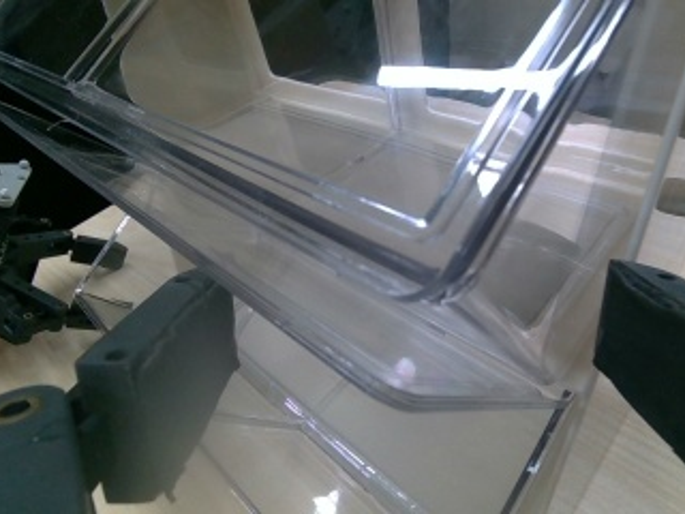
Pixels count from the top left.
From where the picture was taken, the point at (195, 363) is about 0.08 m away.
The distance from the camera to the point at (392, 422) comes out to 0.26 m.
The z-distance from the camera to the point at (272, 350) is 0.32 m.
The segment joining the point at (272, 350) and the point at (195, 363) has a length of 0.25 m.
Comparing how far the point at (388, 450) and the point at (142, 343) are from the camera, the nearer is the point at (142, 343).
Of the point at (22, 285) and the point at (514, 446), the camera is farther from the point at (22, 285).
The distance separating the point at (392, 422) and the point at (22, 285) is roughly 0.27 m.
